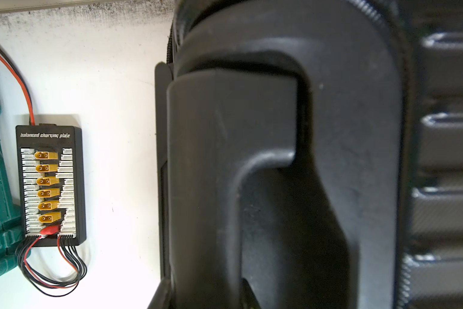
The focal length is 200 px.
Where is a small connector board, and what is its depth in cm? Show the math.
Position in the image: (50, 159)
Endpoints: (48, 124), (54, 246)
Size in pixels = sqrt((54 - 48)^2 + (246 - 124)^2) = 122 px
Real size: about 13.9 cm
Distance = focal length * real size / size in pixels = 200 * 13.9 / 122 = 22.8 cm
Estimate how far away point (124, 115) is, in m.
0.261
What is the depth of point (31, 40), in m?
0.246
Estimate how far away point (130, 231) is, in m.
0.271
